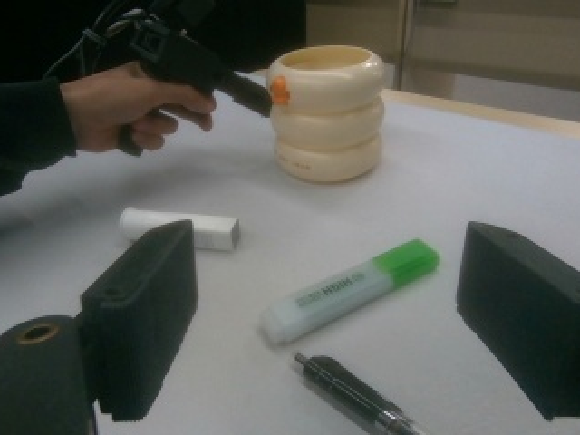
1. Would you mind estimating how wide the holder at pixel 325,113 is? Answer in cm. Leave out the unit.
10
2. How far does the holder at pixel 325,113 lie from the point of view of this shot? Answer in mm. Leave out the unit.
314
